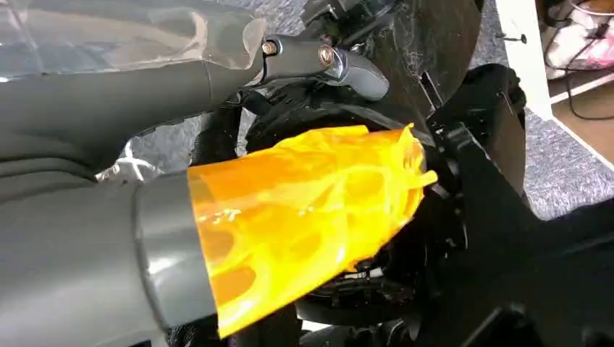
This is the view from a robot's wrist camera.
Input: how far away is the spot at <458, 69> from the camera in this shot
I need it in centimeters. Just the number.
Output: 27.3
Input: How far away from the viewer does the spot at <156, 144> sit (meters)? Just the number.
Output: 1.009
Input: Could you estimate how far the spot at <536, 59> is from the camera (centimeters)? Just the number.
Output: 68.5
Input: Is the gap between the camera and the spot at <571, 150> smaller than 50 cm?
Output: No.
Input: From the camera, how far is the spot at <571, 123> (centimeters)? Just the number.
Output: 64.8
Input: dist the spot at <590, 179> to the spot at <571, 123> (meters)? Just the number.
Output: 0.312
